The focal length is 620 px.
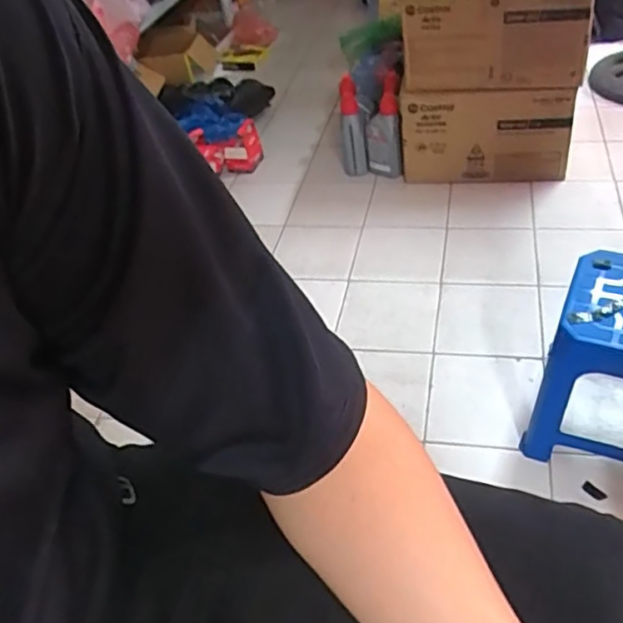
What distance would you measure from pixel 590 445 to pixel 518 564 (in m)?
0.661

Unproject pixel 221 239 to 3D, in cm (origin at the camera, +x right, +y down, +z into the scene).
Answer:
(-3.9, -3.2, 27.8)

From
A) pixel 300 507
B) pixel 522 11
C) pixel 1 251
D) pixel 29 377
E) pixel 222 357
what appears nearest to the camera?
pixel 1 251

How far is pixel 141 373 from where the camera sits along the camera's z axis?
274 millimetres

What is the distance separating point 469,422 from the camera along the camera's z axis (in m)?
1.109

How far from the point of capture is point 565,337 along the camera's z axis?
849mm

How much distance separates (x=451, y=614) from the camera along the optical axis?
0.297 metres

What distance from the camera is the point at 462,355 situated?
1187 mm

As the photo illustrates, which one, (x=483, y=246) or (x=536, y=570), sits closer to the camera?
(x=536, y=570)

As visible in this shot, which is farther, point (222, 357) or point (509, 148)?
point (509, 148)

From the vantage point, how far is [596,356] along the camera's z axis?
2.714 feet

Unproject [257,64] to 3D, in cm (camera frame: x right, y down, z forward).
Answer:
(-22.2, -103.6, 259.4)

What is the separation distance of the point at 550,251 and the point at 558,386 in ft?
1.879

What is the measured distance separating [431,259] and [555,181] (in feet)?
1.493

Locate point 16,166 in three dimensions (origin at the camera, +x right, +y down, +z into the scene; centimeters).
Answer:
(-9.3, -4.6, 20.3)

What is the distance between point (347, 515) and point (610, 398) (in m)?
0.902

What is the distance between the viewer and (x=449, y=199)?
1.615 metres

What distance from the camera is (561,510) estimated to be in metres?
0.391

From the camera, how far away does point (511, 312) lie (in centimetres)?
126.4

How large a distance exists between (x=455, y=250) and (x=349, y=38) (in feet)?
3.320

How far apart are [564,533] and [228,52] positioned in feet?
8.738

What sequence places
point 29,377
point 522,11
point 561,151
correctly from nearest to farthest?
point 29,377 < point 522,11 < point 561,151

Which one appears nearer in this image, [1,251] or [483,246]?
[1,251]
